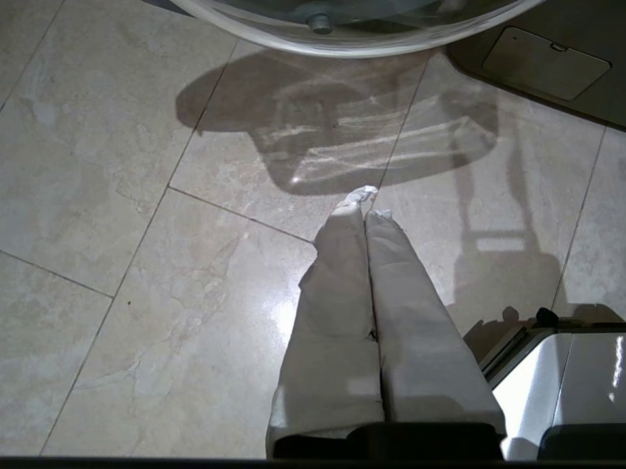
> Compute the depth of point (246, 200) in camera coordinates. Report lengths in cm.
72.5 cm
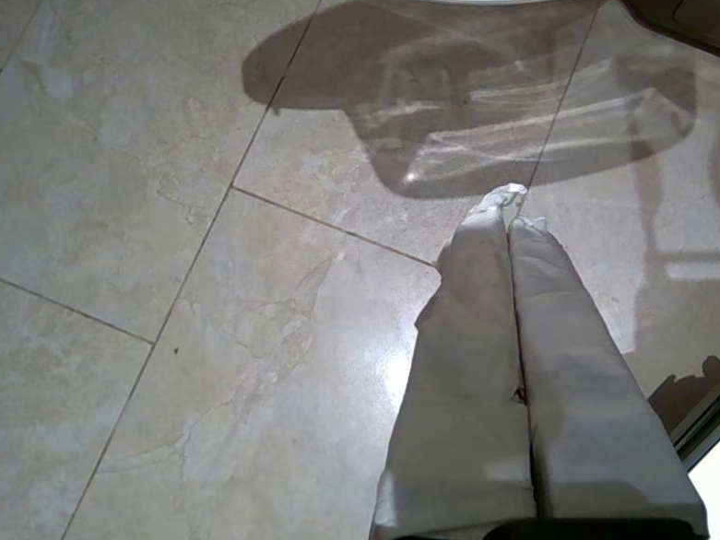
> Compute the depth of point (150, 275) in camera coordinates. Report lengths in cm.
75.2 cm
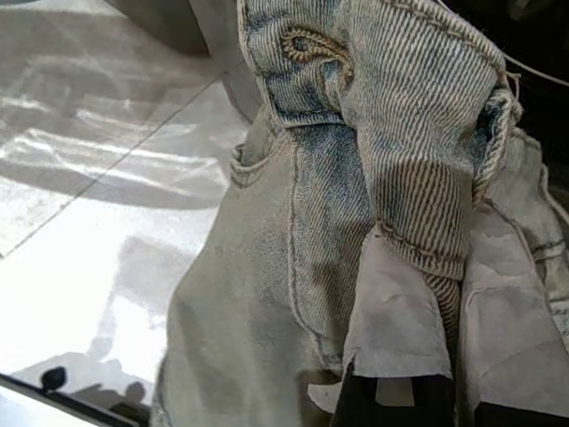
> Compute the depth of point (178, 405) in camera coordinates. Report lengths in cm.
29.3 cm
